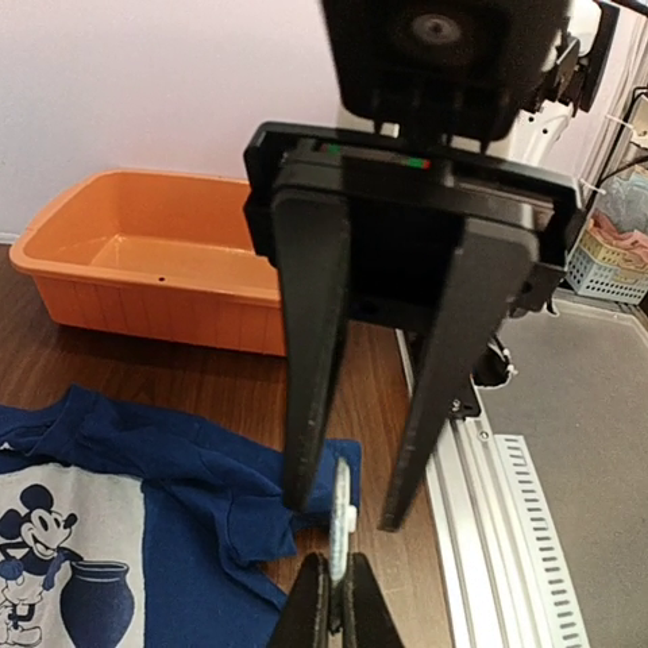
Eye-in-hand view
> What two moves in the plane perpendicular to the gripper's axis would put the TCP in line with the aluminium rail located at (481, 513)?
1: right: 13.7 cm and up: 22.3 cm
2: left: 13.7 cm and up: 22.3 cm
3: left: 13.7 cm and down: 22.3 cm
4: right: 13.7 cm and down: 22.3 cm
4: right: 13.7 cm and down: 22.3 cm
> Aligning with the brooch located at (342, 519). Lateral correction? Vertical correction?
Right: 0.1 cm and up: 1.4 cm.
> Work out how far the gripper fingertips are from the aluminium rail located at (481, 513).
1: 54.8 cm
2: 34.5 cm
2: 34.5 cm
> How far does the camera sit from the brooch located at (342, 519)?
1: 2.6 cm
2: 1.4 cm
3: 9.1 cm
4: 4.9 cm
3: 9.1 cm
